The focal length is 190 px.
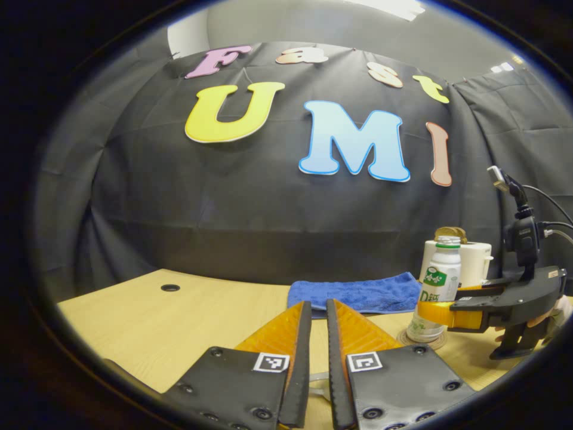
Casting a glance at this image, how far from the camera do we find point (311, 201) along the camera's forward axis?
0.577m

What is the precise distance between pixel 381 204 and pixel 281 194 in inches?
12.53

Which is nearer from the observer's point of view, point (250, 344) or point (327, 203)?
point (250, 344)

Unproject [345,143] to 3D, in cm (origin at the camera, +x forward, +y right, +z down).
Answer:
(57.0, 18.2, -26.9)

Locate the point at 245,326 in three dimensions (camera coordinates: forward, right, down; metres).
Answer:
(0.311, -0.091, 0.240)

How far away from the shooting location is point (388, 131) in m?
0.558

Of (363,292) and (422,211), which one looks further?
(422,211)

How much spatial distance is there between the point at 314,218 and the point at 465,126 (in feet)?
3.283

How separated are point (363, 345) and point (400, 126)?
0.778 m

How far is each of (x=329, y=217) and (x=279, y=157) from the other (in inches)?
10.24

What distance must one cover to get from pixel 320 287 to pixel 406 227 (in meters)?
0.363

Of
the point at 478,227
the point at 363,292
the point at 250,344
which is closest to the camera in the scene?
the point at 250,344

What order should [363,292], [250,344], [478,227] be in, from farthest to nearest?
[478,227]
[363,292]
[250,344]

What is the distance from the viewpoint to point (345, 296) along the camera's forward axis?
1.287 feet

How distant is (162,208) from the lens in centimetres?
57.5

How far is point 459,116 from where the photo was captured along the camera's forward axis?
0.574m

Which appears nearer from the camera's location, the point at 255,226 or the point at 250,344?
the point at 250,344

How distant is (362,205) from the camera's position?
1.858 ft

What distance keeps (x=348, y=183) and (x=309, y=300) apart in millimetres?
399

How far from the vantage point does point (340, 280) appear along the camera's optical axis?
22.59 inches

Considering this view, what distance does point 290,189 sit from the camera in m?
0.579

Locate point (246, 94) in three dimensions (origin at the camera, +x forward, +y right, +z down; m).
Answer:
(0.594, -0.177, -0.521)

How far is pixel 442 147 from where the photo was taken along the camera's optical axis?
1.778 feet
